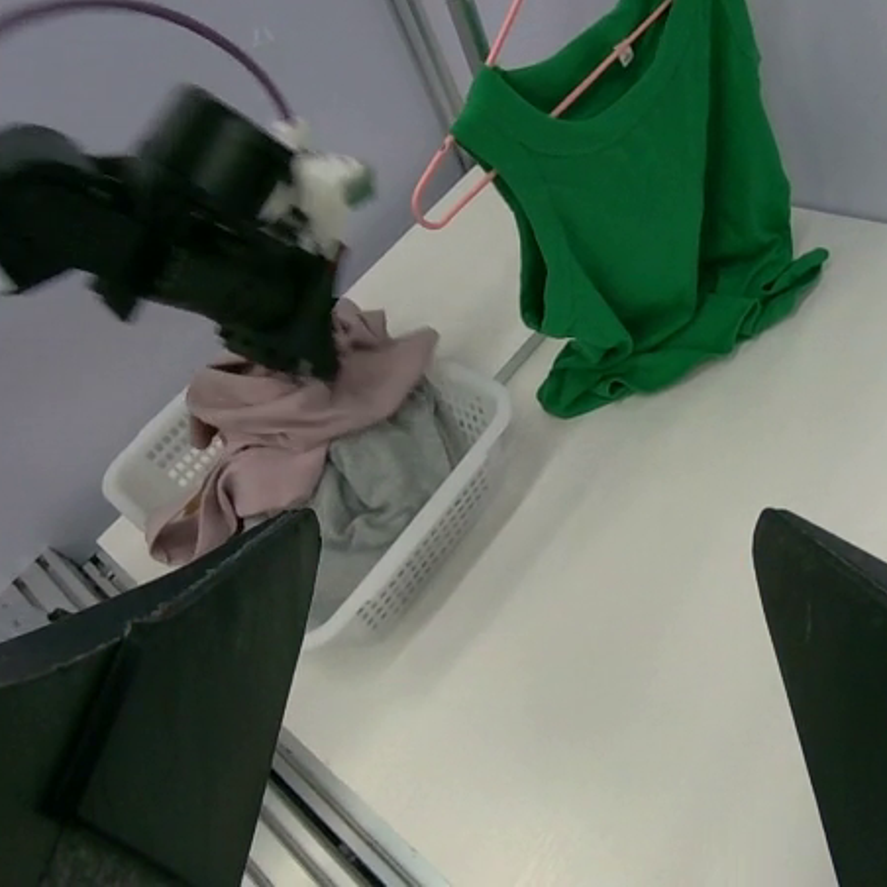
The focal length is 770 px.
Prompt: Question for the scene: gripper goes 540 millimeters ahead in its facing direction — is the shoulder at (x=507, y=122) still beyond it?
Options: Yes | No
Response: No

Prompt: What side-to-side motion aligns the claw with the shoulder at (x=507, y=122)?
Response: 19 millimeters left

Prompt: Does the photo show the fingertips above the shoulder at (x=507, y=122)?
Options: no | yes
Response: no

